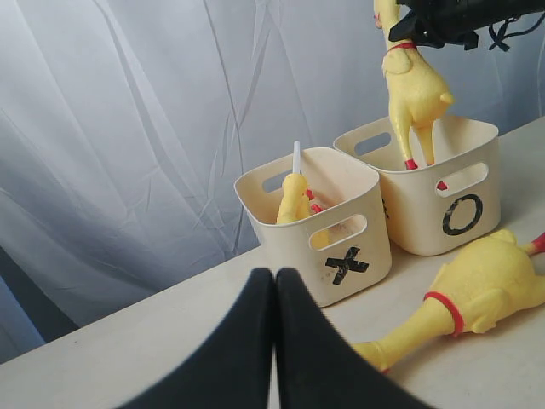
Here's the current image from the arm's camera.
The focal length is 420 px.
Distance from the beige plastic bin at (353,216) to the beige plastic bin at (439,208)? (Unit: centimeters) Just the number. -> 18.3
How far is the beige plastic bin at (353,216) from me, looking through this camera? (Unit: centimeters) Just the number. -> 72.3
